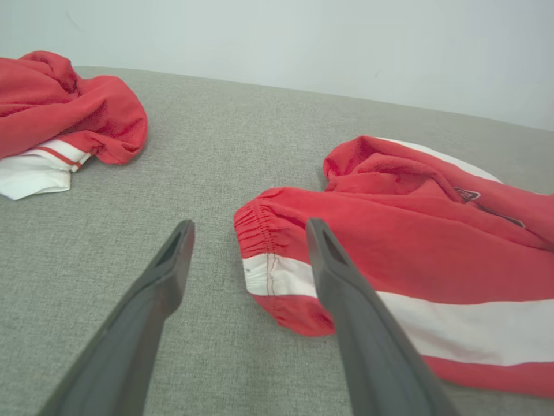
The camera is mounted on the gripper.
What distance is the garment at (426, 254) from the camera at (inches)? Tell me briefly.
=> Roughly 6.4 inches.
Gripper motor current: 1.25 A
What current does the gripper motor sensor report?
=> 1.25 A
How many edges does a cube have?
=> Twelve edges
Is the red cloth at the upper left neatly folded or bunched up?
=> It is bunched up.
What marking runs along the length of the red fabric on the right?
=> A wide white stripe
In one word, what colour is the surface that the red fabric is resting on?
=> Grey
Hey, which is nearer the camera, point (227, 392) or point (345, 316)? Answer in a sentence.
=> Point (345, 316) is the nearer one.
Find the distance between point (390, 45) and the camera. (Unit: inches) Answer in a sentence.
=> Point (390, 45) sits about 21.8 inches away.
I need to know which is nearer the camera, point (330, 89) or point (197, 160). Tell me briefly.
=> Point (197, 160), it seems.
